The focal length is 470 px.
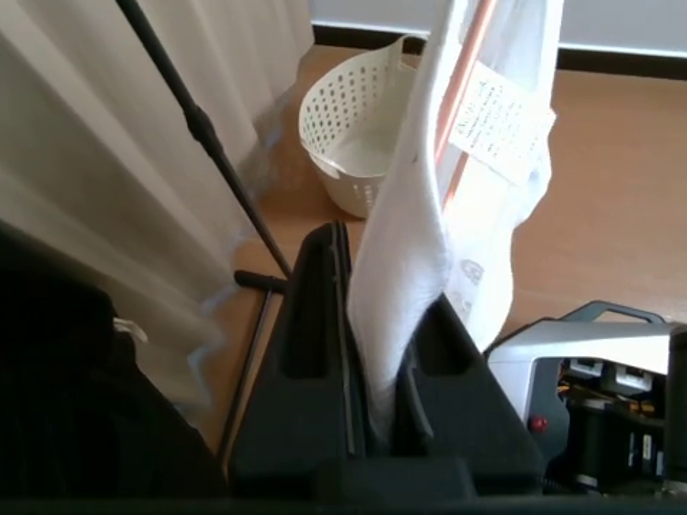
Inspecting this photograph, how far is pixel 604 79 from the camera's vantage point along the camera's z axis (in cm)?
150.0

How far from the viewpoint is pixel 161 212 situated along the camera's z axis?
1018mm

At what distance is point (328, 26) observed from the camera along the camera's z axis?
1527 millimetres

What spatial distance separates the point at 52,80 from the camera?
0.646 metres

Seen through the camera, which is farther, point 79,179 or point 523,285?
point 523,285

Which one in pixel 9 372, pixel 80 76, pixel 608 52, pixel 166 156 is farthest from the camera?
pixel 608 52

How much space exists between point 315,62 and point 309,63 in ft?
0.066

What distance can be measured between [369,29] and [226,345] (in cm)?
109.8

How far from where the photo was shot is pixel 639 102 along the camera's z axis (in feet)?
4.778

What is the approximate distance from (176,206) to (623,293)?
46.34 inches

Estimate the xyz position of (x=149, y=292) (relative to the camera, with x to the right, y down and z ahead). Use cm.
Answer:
(-44.0, 8.0, 103.1)

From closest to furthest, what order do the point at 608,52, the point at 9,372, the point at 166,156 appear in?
1. the point at 9,372
2. the point at 166,156
3. the point at 608,52

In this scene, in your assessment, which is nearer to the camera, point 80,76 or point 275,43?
point 80,76

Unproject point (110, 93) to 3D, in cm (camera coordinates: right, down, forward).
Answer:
(-39.9, -28.1, 77.4)

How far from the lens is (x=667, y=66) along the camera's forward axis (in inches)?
54.56

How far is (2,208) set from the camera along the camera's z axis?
1.969 feet

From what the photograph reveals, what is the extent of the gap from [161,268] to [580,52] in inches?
53.84

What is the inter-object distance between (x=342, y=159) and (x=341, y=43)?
18.25 inches

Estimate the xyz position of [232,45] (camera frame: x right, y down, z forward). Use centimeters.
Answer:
(-26.7, -51.0, 110.1)

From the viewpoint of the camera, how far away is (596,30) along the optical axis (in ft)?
4.438

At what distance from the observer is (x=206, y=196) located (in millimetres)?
1194

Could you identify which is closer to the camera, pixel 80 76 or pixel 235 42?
pixel 80 76

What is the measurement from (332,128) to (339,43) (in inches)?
15.98
